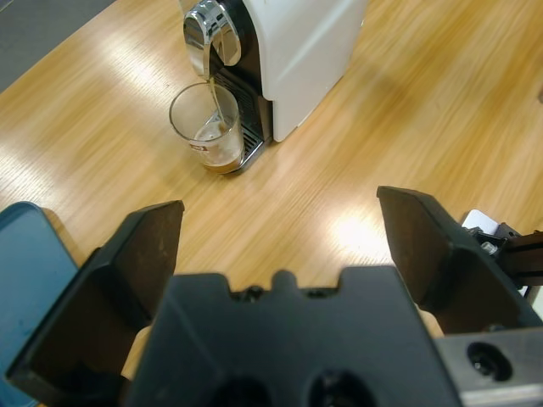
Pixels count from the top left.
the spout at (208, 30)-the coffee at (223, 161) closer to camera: the spout
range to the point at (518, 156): 378 mm
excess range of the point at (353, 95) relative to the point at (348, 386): 358 mm
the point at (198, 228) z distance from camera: 342 mm
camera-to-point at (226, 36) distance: 211 mm
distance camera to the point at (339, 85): 405 mm
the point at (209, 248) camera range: 336 mm
